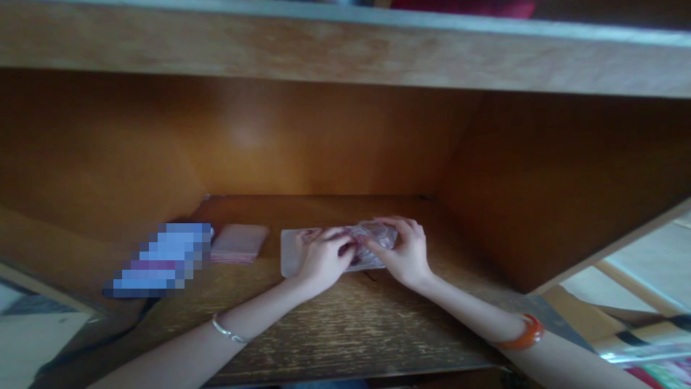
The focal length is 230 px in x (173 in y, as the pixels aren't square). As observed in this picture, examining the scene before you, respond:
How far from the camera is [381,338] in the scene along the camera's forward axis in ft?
0.807

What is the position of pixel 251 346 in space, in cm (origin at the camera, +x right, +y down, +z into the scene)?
(-10.6, 22.9, 22.8)

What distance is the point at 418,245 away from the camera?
0.300 meters

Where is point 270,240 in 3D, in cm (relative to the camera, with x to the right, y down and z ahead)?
(-13.6, 11.1, 40.5)

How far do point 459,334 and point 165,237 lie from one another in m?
0.432

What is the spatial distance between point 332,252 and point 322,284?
56 mm

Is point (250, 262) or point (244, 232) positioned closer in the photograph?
point (250, 262)

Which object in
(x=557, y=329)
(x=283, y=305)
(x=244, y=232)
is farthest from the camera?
(x=244, y=232)

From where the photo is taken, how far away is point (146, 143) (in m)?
0.361

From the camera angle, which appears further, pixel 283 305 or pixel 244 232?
pixel 244 232

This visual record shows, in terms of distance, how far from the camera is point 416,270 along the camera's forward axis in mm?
280

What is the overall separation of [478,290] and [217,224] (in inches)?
18.74

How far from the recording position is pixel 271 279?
0.319 m

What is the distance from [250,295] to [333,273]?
0.400 feet

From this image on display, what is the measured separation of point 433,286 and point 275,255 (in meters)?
0.248

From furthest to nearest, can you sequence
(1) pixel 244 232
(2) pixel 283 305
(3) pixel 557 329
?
1. (1) pixel 244 232
2. (3) pixel 557 329
3. (2) pixel 283 305

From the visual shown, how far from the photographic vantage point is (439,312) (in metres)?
0.287

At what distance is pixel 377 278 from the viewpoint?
336 mm

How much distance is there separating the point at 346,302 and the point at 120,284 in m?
0.284

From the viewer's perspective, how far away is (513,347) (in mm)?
222

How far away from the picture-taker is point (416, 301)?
0.300 m

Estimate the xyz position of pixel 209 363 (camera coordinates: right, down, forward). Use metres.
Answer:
(-0.130, 0.214, 0.189)
